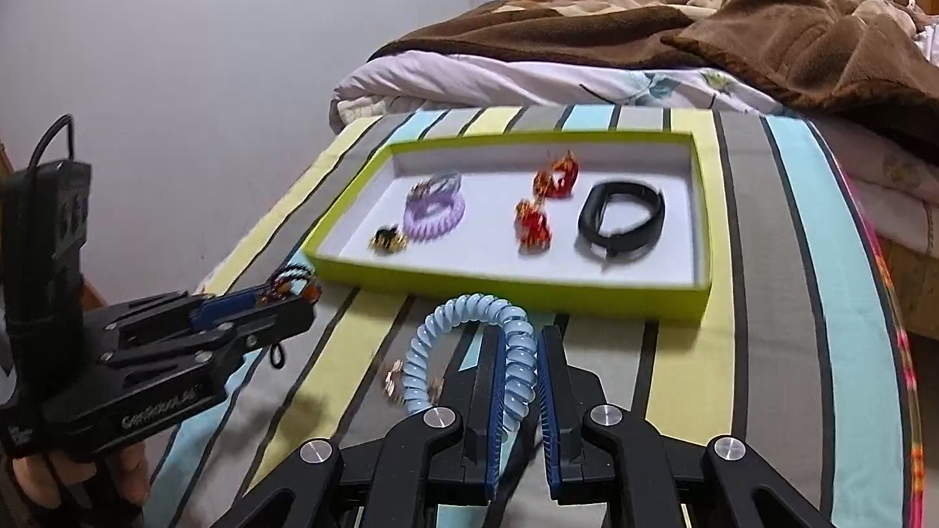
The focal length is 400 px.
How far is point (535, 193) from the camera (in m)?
0.309
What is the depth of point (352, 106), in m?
0.744
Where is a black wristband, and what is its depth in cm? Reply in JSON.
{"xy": [644, 235], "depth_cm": 24.0}
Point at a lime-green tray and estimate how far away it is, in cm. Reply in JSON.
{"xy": [683, 300], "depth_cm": 19.3}
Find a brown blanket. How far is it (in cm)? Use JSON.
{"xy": [796, 41], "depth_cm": 44.3}
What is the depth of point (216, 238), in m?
1.097
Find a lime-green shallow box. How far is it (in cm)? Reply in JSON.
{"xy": [568, 267], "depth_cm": 25.2}
